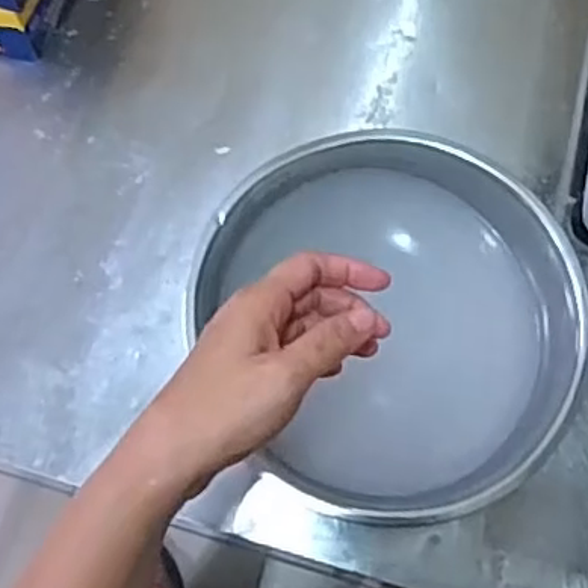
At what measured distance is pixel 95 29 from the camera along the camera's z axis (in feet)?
2.46

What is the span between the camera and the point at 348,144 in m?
0.63

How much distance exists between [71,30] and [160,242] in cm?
22.1

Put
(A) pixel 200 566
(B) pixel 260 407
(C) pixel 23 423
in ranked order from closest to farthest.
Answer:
1. (B) pixel 260 407
2. (C) pixel 23 423
3. (A) pixel 200 566

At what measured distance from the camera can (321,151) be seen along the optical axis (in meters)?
0.63

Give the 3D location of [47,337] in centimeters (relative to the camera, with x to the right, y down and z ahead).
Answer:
(-18.5, 3.1, 66.2)

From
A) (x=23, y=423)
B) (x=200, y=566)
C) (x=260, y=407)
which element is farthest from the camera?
(x=200, y=566)

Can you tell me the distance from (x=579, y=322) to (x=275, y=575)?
0.85m

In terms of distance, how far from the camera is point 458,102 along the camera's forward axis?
0.73 m

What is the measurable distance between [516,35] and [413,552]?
0.42m

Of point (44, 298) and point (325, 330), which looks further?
point (44, 298)

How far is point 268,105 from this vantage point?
730 millimetres

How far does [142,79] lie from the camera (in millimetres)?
738

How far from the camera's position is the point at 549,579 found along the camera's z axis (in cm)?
63.0

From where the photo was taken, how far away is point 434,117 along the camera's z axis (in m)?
0.73

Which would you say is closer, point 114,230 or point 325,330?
point 325,330

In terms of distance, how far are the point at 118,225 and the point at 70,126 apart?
0.10 meters

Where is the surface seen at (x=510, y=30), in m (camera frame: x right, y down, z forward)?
(0.189, -0.228, 0.738)

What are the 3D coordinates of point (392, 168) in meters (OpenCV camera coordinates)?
(0.072, -0.093, 0.639)

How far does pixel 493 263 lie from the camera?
2.105ft

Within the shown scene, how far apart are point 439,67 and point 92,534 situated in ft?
1.66

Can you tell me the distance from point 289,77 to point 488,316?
263 mm

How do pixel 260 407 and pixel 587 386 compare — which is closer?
pixel 260 407
